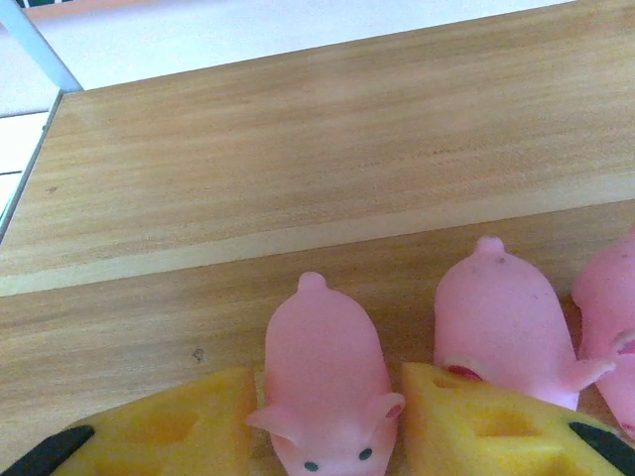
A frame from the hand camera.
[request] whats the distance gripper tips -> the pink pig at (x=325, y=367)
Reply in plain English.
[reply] Right now, the pink pig at (x=325, y=367) is 12 mm from the gripper tips.
